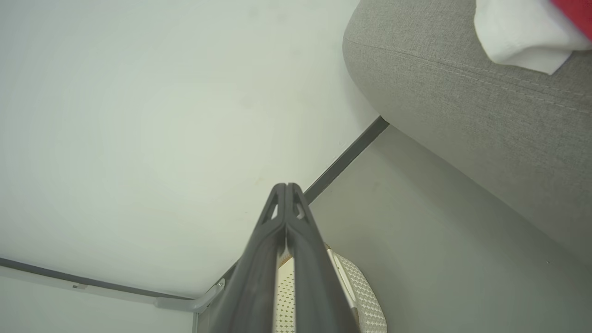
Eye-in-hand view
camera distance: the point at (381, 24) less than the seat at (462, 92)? nope
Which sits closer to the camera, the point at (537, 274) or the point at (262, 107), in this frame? the point at (537, 274)
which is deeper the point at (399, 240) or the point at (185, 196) the point at (185, 196)
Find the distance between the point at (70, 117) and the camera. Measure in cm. 47.6 centimetres
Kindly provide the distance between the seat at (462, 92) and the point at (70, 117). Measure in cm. 70.3 centimetres
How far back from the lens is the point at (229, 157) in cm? 63.2 centimetres
